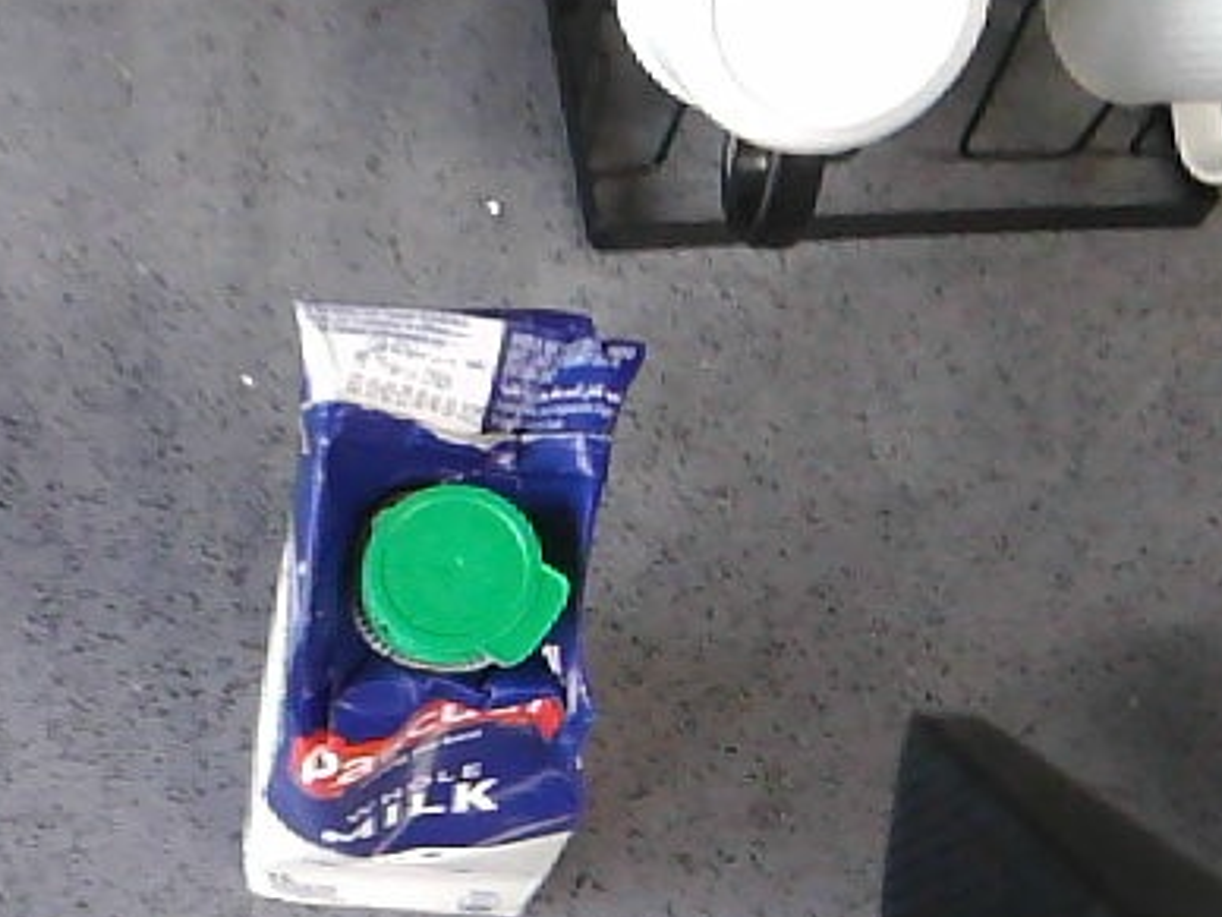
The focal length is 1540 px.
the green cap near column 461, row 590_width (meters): 0.036
